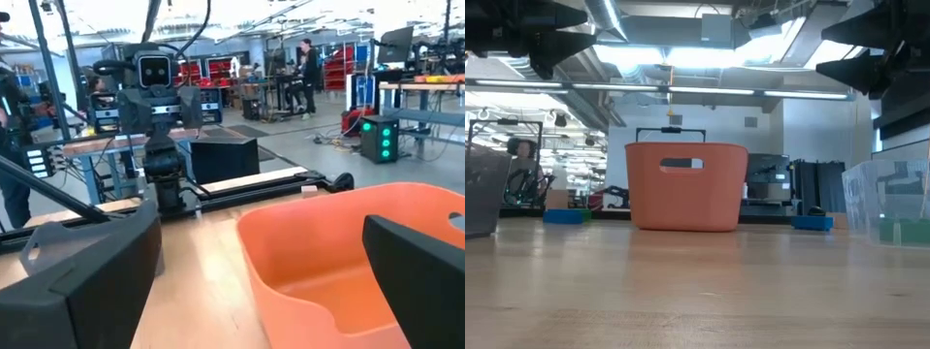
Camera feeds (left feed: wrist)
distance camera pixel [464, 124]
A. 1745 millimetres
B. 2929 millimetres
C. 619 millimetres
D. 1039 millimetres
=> B
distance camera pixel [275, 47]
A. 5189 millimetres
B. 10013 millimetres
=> A
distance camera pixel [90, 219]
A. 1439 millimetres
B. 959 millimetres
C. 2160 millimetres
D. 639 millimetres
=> D
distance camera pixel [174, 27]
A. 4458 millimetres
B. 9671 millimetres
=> A
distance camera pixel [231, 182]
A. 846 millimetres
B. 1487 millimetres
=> A
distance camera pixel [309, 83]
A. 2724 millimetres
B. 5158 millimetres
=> B
